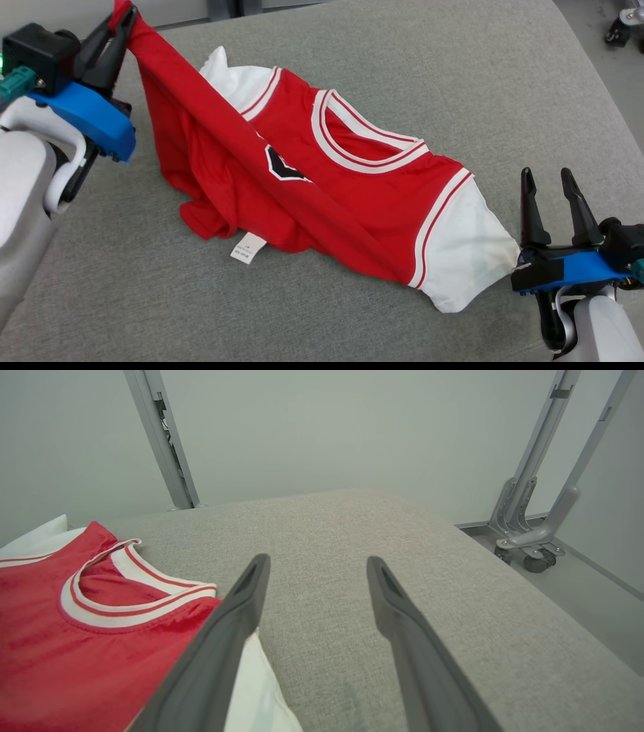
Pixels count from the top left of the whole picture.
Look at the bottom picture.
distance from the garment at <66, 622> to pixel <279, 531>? Best guess: 199 mm.
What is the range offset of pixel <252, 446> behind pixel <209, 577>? Something like 362 mm.
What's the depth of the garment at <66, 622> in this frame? It's 177 mm away.
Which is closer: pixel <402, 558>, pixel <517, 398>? Pixel <402, 558> is closer.
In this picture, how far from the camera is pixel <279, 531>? About 295 mm.
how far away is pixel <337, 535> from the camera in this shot 290 mm from the camera.
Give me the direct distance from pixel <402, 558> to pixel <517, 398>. 750 mm
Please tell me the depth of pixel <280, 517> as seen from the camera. Pixel <280, 517> sits about 328 mm away.
